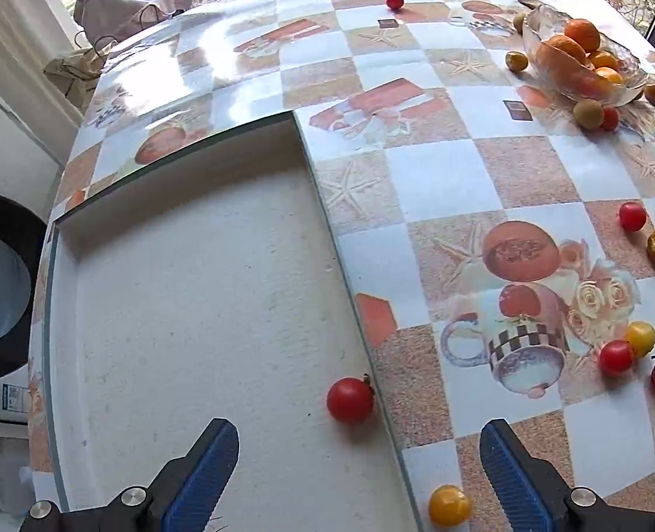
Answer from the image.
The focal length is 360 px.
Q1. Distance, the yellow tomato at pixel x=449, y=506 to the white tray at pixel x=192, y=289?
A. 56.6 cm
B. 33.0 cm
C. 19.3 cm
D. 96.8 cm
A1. C

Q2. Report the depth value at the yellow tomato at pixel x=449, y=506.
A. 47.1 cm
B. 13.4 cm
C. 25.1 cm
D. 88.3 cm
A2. B

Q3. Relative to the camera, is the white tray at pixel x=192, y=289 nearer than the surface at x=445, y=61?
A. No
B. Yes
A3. B

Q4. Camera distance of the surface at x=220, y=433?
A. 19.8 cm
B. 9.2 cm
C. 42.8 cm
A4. B

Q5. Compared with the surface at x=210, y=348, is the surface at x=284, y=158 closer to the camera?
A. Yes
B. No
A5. B

